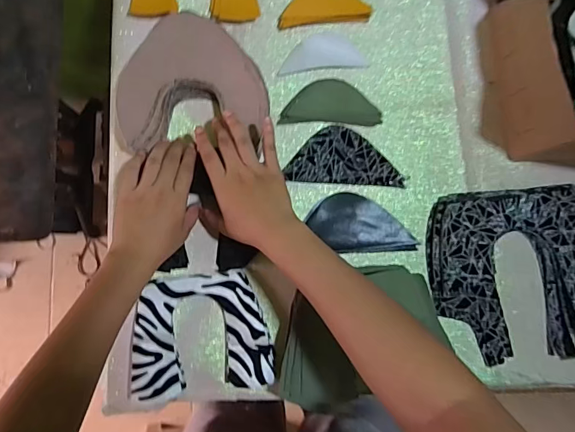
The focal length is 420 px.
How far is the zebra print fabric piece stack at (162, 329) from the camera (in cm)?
48.0
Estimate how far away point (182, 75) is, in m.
0.492
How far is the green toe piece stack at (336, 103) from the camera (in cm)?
51.7
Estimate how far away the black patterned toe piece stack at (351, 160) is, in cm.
51.3
